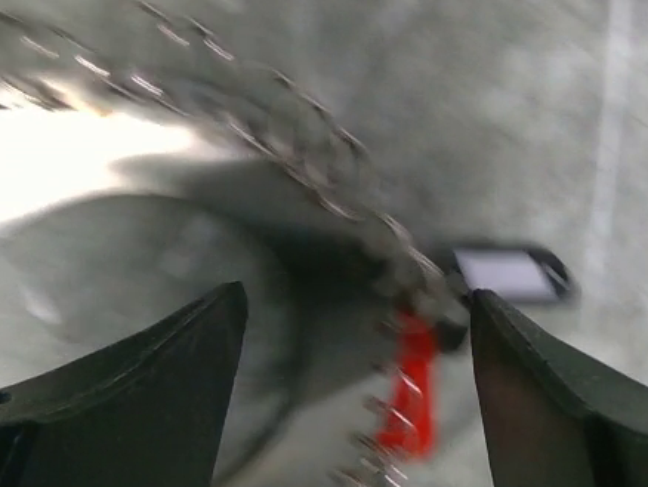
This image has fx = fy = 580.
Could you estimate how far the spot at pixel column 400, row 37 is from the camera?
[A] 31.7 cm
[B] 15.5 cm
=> B
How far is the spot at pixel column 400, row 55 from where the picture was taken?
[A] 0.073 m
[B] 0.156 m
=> B
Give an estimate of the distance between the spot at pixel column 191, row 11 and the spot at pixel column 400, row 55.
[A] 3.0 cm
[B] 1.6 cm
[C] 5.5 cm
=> C
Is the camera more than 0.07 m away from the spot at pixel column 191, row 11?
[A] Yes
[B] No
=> A
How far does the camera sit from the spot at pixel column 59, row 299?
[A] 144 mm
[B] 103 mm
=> A
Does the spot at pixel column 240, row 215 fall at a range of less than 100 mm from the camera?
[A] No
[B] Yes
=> A
